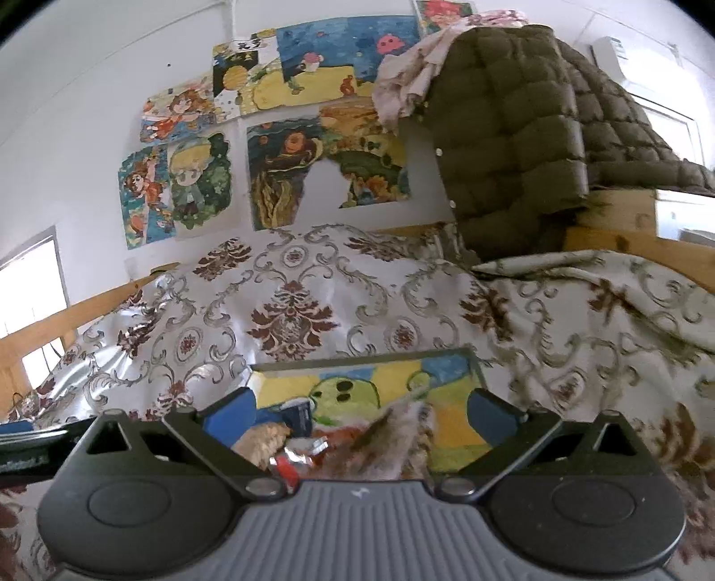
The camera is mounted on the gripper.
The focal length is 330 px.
How far does the silver-red wrapper at pixel (297, 456) lie from the point of view of this shot?
A) 0.10 m
B) 0.30 m
C) 0.17 m
=> B)
What's the 3D distance the brownish packet at pixel (393, 443) to the silver-red wrapper at pixel (297, 456)?
A) 0.10 m
B) 0.32 m
C) 0.14 m
D) 0.22 m
=> A)
Determine whether the biscuit at pixel (264, 440) is located at a distance greater than 0.2 m from the camera.
A) Yes
B) No
=> A)
If I'm looking through this camera, how far away is the brownish packet at pixel (393, 443)?
A) 0.29 m
B) 0.47 m
C) 0.75 m
=> A)
Distance of the spot at (229, 259) from the lens?
A) 1.13 m
B) 0.74 m
=> B)
What's the z-distance of the spot at (170, 207) from the camera?
A) 1.02 m
B) 2.22 m
C) 4.83 m
=> A)
What's the distance from my viewpoint to the spot at (105, 320)?
A) 0.61 m
B) 0.32 m
=> A)
